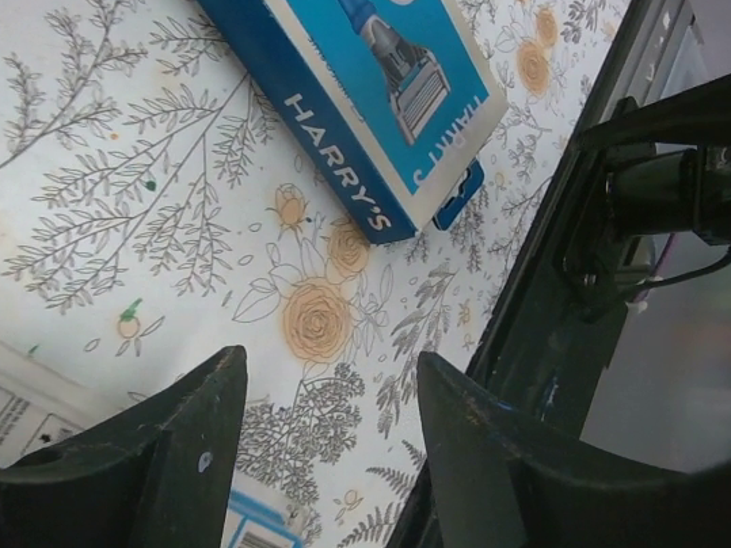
Is point 715,396 at a shallower depth than point 338,181?
A) No
B) Yes
A
Which sits further from the lens, point 128,322 or point 714,187?
A) point 128,322
B) point 714,187
B
Which is farther away in this picture, point 92,164 or point 586,370?
A) point 92,164
B) point 586,370
B
Is distance camera to point 156,379 smaller than 30 centimetres?
A) Yes
B) No
A
Straight-line distance, point 92,164 to point 715,396?
A) 47 centimetres
B) 68 centimetres
B
